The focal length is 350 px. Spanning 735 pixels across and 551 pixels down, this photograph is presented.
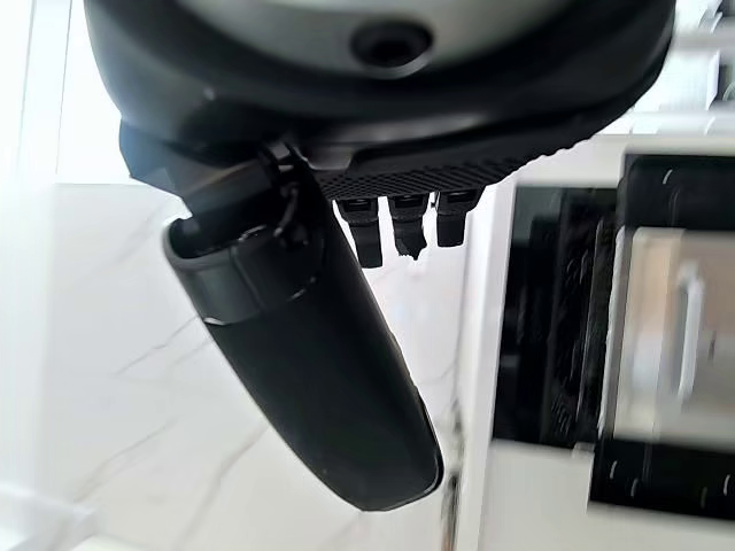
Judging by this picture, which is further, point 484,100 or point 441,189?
point 441,189

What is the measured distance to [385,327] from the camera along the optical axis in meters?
0.080

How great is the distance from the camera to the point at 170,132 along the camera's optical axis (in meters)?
0.053

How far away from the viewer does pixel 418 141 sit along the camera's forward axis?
5.6 cm

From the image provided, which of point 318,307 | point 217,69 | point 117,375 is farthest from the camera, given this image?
point 117,375

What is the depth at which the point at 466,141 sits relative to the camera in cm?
5.7

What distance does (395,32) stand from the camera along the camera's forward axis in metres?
0.046

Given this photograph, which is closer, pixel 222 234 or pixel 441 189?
pixel 222 234

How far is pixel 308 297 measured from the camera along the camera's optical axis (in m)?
0.064

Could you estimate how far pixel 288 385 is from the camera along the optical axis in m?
0.072

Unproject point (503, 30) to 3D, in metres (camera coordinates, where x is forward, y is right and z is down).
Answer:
(0.046, 0.018, -0.034)

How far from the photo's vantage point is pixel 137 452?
0.810 m

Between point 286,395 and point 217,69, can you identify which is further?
point 286,395

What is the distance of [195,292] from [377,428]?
5.0 centimetres

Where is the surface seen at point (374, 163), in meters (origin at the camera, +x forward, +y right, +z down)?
(0.061, 0.002, -0.022)

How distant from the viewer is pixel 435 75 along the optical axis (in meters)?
0.049

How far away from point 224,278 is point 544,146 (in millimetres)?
60

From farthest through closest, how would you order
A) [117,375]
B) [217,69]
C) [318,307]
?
[117,375] → [318,307] → [217,69]

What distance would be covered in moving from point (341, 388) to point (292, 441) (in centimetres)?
2.0

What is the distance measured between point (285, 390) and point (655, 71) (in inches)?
3.32

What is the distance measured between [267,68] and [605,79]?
0.049 metres

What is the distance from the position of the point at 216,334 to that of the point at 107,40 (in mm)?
46

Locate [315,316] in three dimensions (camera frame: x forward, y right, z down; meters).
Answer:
(0.065, -0.010, 0.006)
